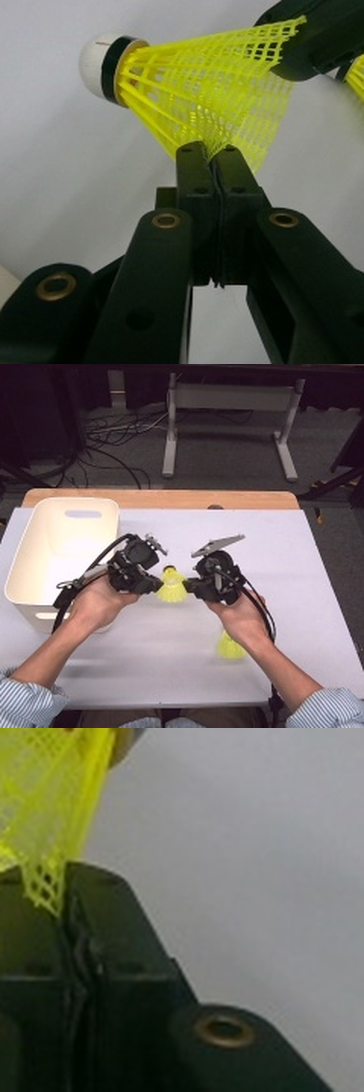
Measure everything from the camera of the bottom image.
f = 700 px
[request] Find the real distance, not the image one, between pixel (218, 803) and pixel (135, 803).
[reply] Roughly 1.1 in
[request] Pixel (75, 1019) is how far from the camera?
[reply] Roughly 3.1 in
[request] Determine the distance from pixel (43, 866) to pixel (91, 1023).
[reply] Roughly 1.1 in
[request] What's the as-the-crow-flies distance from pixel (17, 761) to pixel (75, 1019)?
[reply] Roughly 1.6 in
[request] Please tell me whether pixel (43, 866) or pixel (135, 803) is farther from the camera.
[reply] Pixel (135, 803)
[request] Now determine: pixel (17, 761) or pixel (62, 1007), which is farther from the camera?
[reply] Pixel (17, 761)
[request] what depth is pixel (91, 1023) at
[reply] Roughly 3.1 in
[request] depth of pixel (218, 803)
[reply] Roughly 9.3 in
